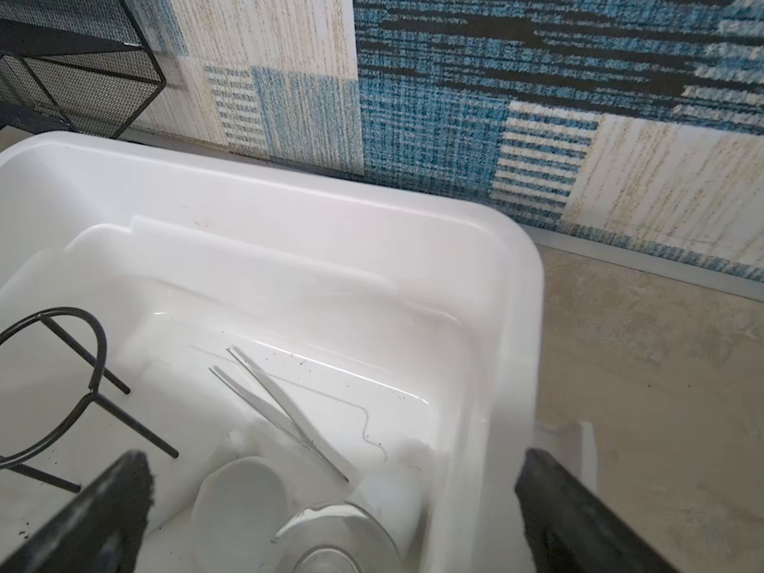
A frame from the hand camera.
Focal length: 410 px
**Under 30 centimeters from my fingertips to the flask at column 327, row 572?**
yep

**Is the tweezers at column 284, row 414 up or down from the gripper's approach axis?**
down

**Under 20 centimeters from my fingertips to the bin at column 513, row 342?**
yep

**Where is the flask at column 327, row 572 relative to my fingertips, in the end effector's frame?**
left: 0.2 centimeters, then down: 13.7 centimeters, then forward: 5.0 centimeters

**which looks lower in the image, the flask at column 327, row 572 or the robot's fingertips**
the flask at column 327, row 572

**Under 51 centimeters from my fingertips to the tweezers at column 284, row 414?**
yep

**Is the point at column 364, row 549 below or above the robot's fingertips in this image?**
below

